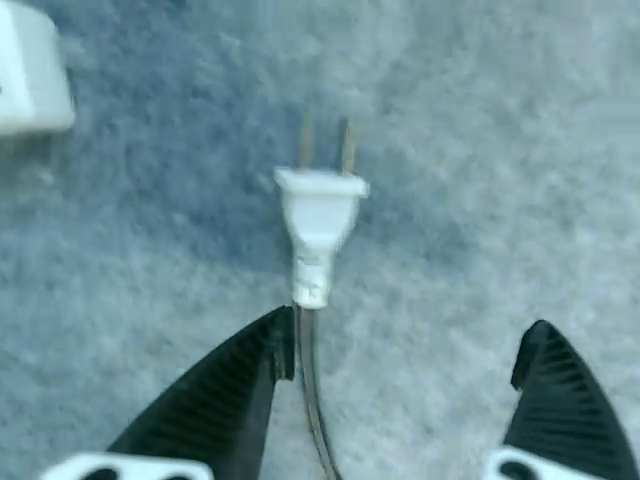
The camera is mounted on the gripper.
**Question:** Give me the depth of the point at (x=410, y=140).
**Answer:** About 14.2 cm

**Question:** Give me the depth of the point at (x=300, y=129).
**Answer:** About 14.2 cm

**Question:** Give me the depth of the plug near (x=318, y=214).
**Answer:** About 13.9 cm

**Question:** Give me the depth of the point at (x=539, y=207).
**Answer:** About 14.5 cm

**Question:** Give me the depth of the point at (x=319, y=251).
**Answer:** About 14.1 cm

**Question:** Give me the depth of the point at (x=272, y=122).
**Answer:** About 14.2 cm

